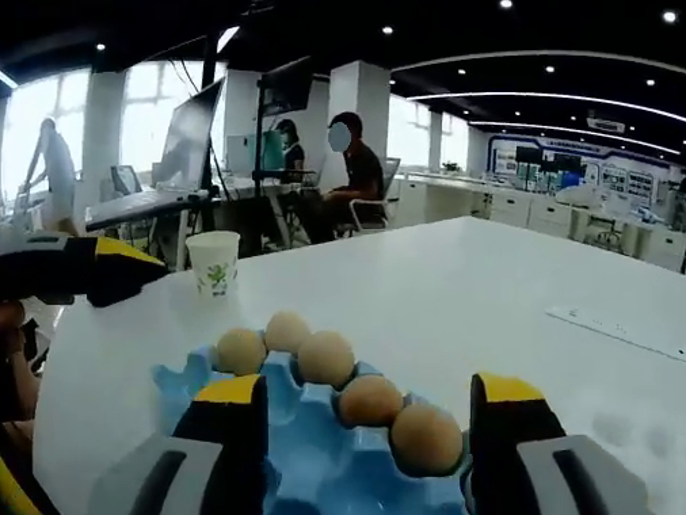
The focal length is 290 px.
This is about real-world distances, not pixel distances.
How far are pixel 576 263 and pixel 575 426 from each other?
514 millimetres

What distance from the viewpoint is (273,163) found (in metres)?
1.62

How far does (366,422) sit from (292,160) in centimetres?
268.6

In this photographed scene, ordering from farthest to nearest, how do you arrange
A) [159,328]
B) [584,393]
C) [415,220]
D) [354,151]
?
[415,220] → [354,151] → [159,328] → [584,393]

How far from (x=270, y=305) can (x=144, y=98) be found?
4.73 meters

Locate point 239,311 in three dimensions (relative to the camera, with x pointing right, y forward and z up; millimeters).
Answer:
(-131, 341, -68)

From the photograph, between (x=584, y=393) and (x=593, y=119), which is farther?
(x=593, y=119)

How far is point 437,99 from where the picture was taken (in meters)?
5.22

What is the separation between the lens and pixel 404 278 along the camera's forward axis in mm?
453

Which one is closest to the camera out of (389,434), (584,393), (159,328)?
(389,434)

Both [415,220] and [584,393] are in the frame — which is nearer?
[584,393]

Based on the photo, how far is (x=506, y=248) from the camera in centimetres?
61.0

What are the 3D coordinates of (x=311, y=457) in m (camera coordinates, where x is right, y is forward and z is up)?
(-0.020, 0.130, -0.111)

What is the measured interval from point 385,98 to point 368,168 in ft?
10.09

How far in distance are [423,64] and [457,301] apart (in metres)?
4.78

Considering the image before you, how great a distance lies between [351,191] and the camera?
201.8cm

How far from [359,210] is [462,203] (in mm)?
2092

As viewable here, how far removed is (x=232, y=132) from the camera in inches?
162.79

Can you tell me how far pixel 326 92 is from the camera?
4.91m

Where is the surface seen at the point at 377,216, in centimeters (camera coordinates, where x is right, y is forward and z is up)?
(25.9, 213.2, 31.1)

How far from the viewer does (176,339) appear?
0.27 metres

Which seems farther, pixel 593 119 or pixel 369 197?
pixel 593 119

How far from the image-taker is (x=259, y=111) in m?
1.55
